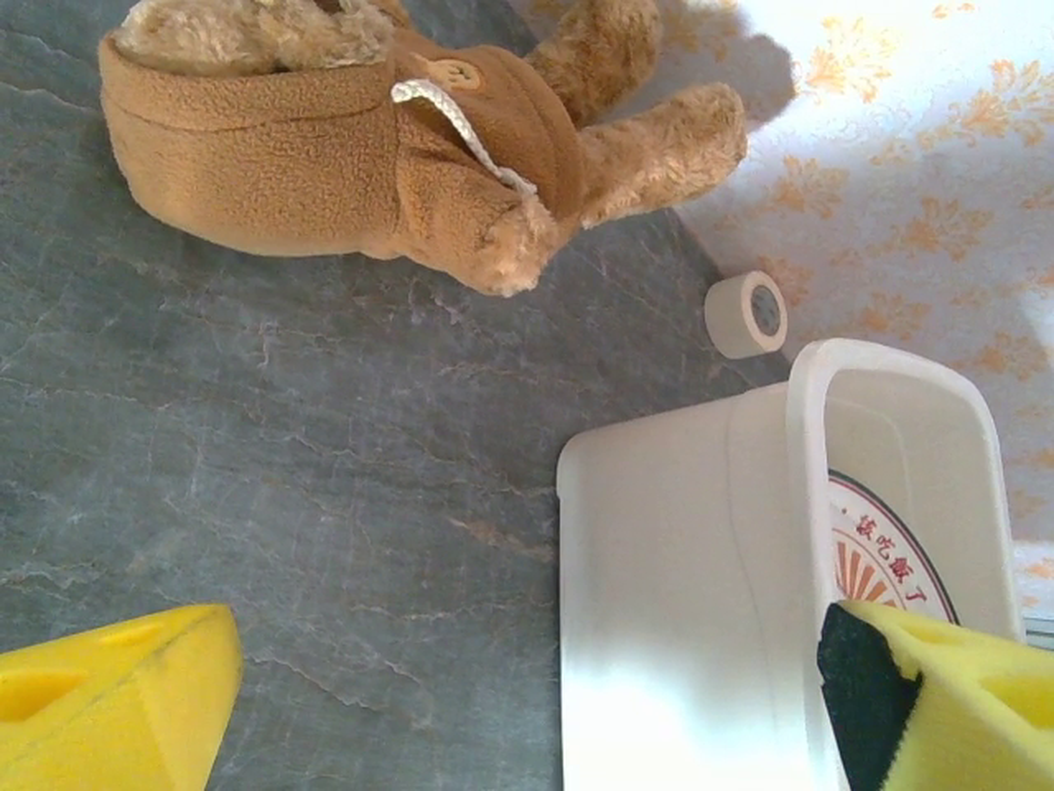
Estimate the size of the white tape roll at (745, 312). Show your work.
Physical size ~ 6.2 cm
Edge pixels: (738, 278), (753, 354)
Size in pixels = sqrt((753 - 738)**2 + (354 - 278)**2) = 77 px
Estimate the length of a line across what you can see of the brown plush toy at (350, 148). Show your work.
Physical size ~ 30.1 cm
Edge pixels: (114, 148), (745, 148)
Size in pixels = 745 - 114 = 631 px
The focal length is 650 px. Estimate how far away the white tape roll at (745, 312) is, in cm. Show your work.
Distance = focal length * physical size / size in pixels = 650 * 6.2 / 77 = 52.3 cm
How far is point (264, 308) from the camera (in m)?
0.306
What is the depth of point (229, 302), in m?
0.297
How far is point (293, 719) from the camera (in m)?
0.288
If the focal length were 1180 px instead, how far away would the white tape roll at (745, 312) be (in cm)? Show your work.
Distance = focal length * physical size / size in pixels = 1180 * 6.2 / 77 = 95.0 cm
